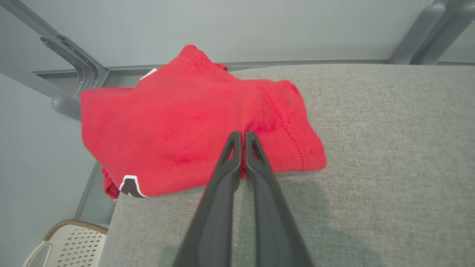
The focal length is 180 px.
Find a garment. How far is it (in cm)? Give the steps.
Location: (167, 122)
Edge pixels: (82, 135), (303, 99)
Apparent span = √((303 - 82)² + (135 - 99)²) = 224 px
True span ≈ 20.8 cm
Distance from the camera = focal length × true span / apparent span = 180 × 20.8 / 224 = 16.7 cm
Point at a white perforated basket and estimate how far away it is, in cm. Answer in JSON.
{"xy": [63, 241], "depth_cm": 42.0}
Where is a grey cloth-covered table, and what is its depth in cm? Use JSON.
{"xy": [371, 148], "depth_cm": 13.0}
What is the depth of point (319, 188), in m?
0.125
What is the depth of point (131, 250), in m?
0.143
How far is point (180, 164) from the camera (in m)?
0.149
